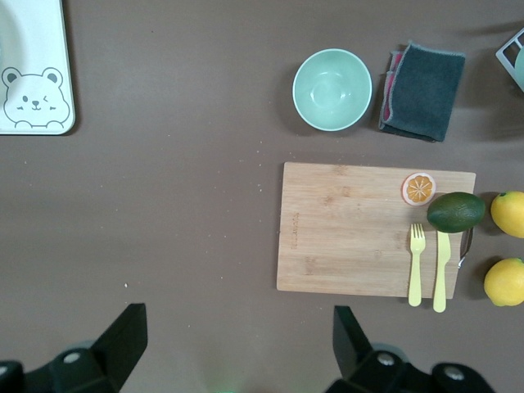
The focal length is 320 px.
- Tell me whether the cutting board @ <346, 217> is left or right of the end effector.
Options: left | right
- right
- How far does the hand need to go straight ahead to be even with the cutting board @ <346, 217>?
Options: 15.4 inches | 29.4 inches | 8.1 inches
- 15.4 inches
